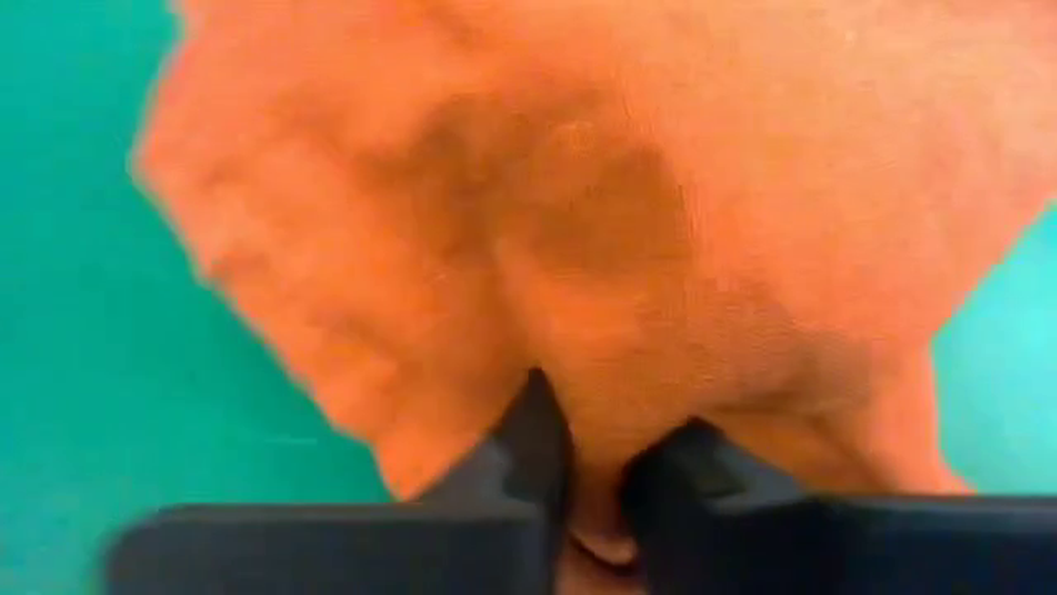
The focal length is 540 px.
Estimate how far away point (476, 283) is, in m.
0.113
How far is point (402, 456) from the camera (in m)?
0.124
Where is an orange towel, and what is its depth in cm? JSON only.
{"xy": [598, 471], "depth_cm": 8.7}
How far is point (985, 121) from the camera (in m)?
0.095
